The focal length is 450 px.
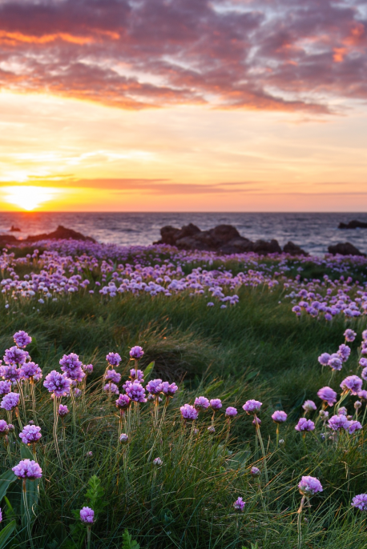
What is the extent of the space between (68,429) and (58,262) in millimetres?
8249

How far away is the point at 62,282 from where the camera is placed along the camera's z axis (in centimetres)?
731

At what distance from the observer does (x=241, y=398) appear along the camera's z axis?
13.4 feet

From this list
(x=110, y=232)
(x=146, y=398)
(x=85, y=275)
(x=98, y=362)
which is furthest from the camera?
(x=110, y=232)

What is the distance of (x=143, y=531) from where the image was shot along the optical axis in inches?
77.9

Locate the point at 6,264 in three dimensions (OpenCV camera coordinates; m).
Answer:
(-3.79, -0.19, 9.84)

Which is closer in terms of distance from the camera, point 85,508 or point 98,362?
point 85,508

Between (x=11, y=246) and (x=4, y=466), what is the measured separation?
17.1m

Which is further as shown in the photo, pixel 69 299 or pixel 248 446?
pixel 69 299

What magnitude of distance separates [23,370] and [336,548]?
6.14 feet

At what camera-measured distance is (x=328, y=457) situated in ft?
9.43

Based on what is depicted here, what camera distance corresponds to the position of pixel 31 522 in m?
1.91

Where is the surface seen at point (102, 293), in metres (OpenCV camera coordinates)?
(-1.31, 0.32, 7.31)

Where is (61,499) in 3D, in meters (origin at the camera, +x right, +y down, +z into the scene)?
(-0.58, 1.07, 2.07)

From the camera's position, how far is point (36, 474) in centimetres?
171

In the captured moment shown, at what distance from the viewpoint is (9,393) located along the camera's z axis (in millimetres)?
2469

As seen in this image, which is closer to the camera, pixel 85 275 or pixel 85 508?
pixel 85 508

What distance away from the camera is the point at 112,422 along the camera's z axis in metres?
3.08

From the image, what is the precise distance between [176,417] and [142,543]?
1438 millimetres

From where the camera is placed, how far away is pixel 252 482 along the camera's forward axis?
2601 mm

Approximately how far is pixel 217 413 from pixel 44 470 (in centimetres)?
199

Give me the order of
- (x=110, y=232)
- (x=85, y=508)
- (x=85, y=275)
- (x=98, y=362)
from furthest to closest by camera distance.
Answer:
(x=110, y=232), (x=85, y=275), (x=98, y=362), (x=85, y=508)

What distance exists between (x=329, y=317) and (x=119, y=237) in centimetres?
5473
